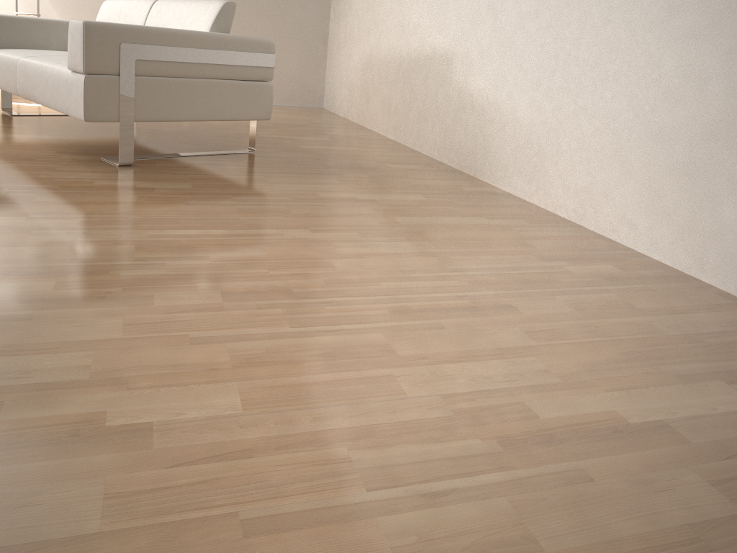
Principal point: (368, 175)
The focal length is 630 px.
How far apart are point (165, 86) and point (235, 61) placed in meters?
0.36

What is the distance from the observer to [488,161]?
2.98 metres

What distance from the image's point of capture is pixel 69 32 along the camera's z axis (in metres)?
2.51

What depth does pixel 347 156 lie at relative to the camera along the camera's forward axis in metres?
3.36

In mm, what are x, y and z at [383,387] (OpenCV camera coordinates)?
(26, 362, 1077)

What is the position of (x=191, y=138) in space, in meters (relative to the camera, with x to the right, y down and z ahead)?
(-0.98, -0.20, 3.48)

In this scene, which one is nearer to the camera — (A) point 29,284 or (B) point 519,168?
(A) point 29,284

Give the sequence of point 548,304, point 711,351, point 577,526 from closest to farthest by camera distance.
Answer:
1. point 577,526
2. point 711,351
3. point 548,304

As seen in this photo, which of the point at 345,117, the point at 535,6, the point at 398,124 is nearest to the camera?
the point at 535,6

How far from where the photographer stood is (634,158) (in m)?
2.08

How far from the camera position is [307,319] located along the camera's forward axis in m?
1.32

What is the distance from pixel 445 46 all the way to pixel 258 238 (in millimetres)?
1997

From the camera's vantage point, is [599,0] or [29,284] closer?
[29,284]

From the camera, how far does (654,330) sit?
142cm

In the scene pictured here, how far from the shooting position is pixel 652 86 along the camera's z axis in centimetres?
201

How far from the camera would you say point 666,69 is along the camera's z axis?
1.96 m

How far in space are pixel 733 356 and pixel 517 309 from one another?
1.47 feet

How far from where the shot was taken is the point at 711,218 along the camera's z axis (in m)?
1.79

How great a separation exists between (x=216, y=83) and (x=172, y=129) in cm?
102

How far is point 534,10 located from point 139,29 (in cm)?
163

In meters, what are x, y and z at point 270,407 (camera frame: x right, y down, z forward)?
(-0.15, 0.36, 0.99)

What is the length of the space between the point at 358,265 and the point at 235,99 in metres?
1.50
